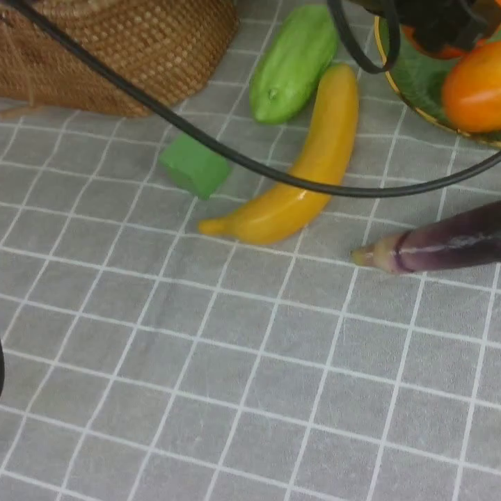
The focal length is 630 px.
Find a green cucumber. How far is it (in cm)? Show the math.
Location: (297, 58)
Endpoints: (267, 50), (319, 79)
Apparent span = √((319 - 267)² + (79 - 50)²) = 60 px
Real span ≈ 4.7 cm
Distance = focal length · real span / apparent span = 630 · 4.7 / 60 = 49.4 cm
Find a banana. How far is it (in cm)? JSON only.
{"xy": [275, 214], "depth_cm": 45.8}
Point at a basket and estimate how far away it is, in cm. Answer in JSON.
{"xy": [161, 39], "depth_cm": 49.7}
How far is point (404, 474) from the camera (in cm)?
38.3
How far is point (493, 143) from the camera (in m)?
0.476
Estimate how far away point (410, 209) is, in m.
0.474
